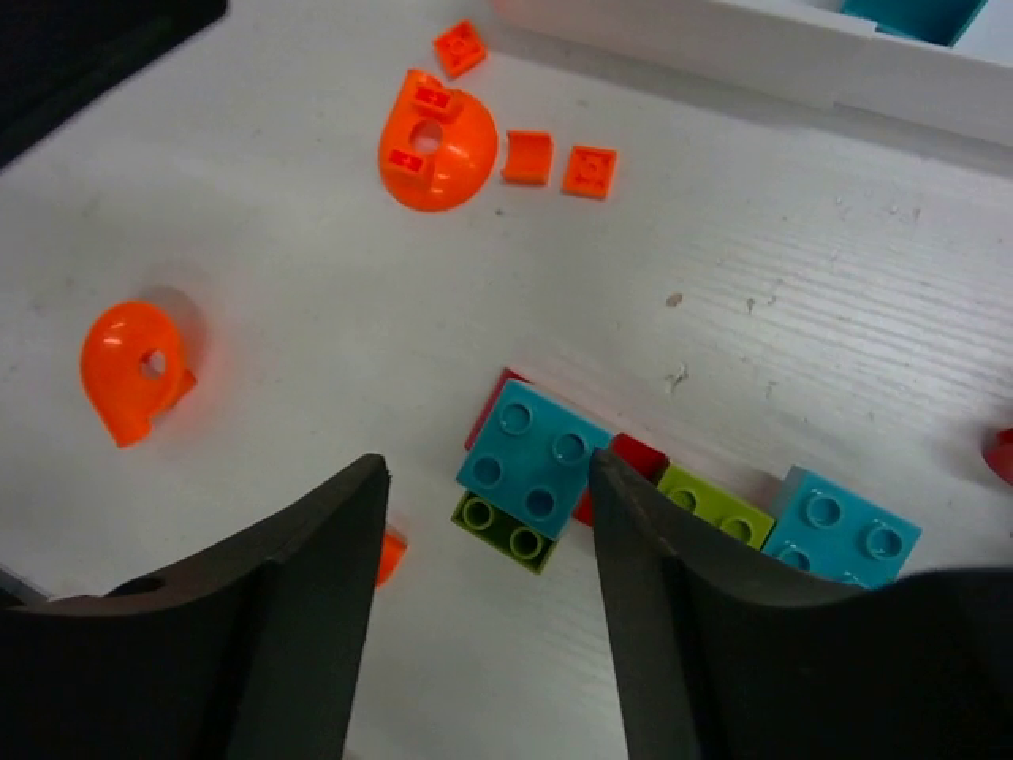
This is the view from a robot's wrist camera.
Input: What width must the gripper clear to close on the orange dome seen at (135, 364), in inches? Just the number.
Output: 1.8
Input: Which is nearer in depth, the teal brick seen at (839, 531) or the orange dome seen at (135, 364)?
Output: teal brick
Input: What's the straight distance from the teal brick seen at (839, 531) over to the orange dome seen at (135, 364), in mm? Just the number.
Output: 252
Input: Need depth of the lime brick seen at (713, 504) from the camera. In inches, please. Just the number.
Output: 6.7
